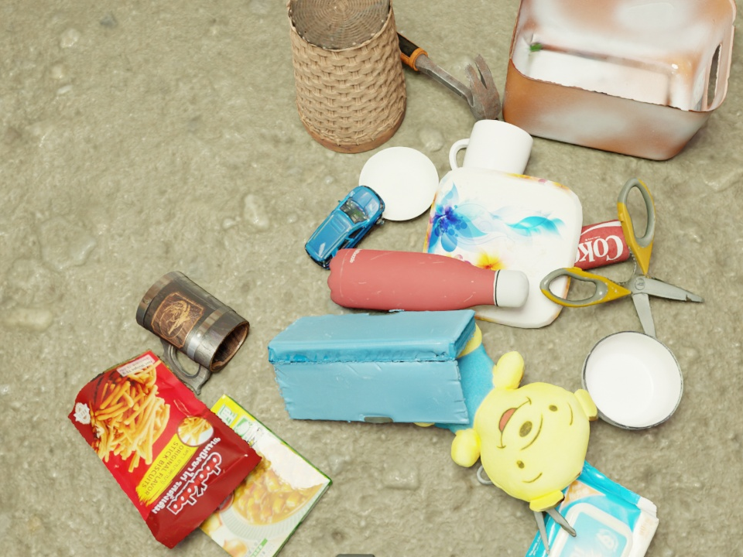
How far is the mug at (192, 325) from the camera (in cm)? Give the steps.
Edges: (146, 291), (228, 363)
Physical size across the view ~ 13.1 cm
Size in pixels = sqrt((228 - 146)**2 + (363 - 291)**2) = 109 px
Focal length ~ 710 px
Depth = focal length * physical size / size in pixels = 710 * 13.1 / 109 = 85.3 cm
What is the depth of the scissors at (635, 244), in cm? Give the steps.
Edges: (645, 185), (546, 297)
Physical size across the view ~ 18.3 cm
Size in pixels = sqrt((645 - 546)**2 + (297 - 185)**2) = 149 px
Depth = focal length * physical size / size in pixels = 710 * 18.3 / 149 = 87.2 cm
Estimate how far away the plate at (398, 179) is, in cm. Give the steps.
Edges: (358, 183), (438, 183)
Physical size across the view ~ 10.6 cm
Size in pixels = 438 - 358 = 80 px
Depth = focal length * physical size / size in pixels = 710 * 10.6 / 80 = 94.1 cm
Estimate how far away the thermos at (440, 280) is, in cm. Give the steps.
Edges: (327, 277), (528, 287)
Physical size across the view ~ 24.0 cm
Size in pixels = sqrt((528 - 327)**2 + (287 - 277)**2) = 201 px
Depth = focal length * physical size / size in pixels = 710 * 24.0 / 201 = 84.8 cm
